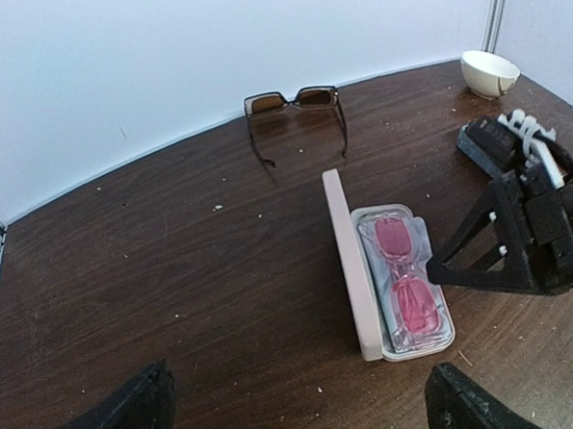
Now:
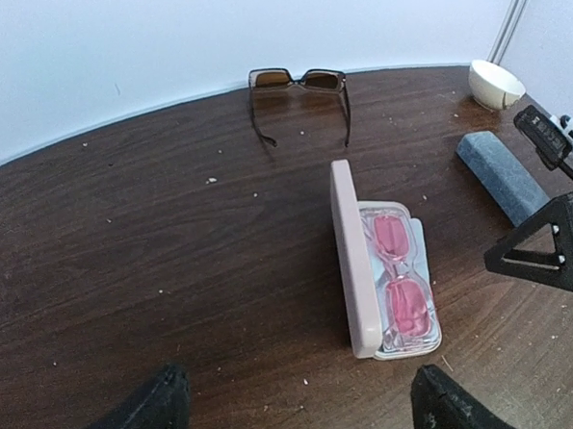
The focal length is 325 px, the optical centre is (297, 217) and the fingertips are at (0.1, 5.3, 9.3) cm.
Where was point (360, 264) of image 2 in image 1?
[354, 270]
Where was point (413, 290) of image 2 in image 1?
[421, 287]
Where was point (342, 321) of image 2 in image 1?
[352, 327]
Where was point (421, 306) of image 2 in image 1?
[430, 303]
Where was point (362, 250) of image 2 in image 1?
[356, 256]
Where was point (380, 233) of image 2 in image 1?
[382, 236]
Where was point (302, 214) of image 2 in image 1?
[306, 228]
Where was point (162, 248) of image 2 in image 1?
[176, 276]
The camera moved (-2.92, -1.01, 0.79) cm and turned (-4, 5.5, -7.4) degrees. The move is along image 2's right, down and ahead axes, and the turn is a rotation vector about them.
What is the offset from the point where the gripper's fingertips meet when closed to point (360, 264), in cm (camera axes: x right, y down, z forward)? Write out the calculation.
In image 1: (354, 270)
Lens distortion: small
Without the rotation = (354, 270) rotated by (4, -5.5, 7.4) degrees = (316, 251)
Shift in x = 316 - 360 = -44 px
Pixels from centre = 316 - 297 = 19 px
Depth = (focal length * move right - pixels from centre * move ahead) / shift = (325 * (-2.92) - 19 * 0.79) / (-44) = (-949 - 15.01) / (-44) = -964.01 / (-44) = 21.9 cm
Right of the camera ~ 4.4 cm
Down from the camera ~ 3.2 cm
Offset = (right, down, depth) - fingertips = (4.4, 3.2, 21.9) - (0.1, 5.3, 9.3) = (4.3, -2.1, 12.6) cm
Between the fingers? no
